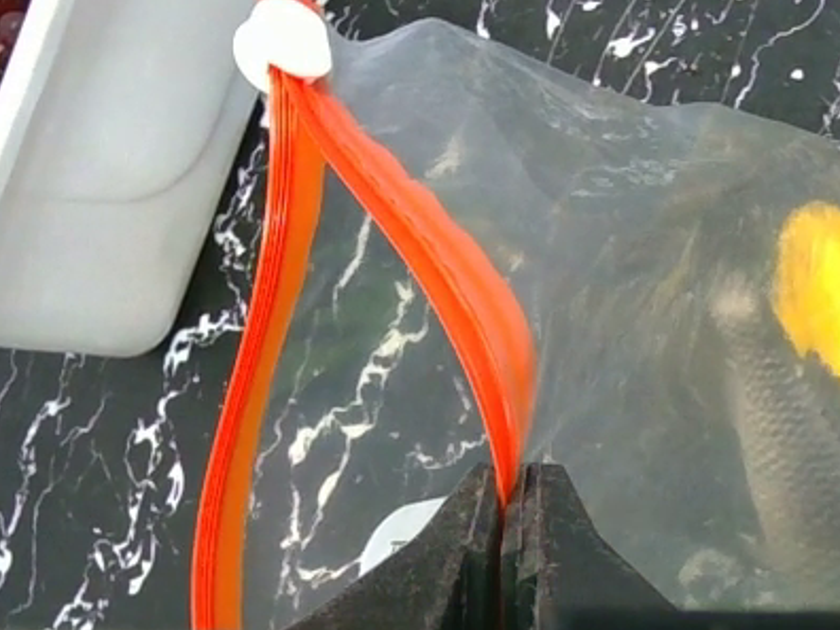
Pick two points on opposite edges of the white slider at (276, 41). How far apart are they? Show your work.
Actual span ~ 1.8 cm
Opposite edges: (234, 54), (328, 27)
Span in the image = sqrt((328 - 234)**2 + (54 - 27)**2) = 98 px
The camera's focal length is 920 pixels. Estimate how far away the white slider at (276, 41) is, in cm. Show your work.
Distance from the camera = focal length * actual span / span in the image = 920 * 1.8 / 98 = 16.9 cm
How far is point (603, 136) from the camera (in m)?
0.42
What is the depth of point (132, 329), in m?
0.48
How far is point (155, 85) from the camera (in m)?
0.44
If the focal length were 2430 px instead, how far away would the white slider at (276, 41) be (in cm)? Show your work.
Distance from the camera = focal length * actual span / span in the image = 2430 * 1.8 / 98 = 44.6 cm
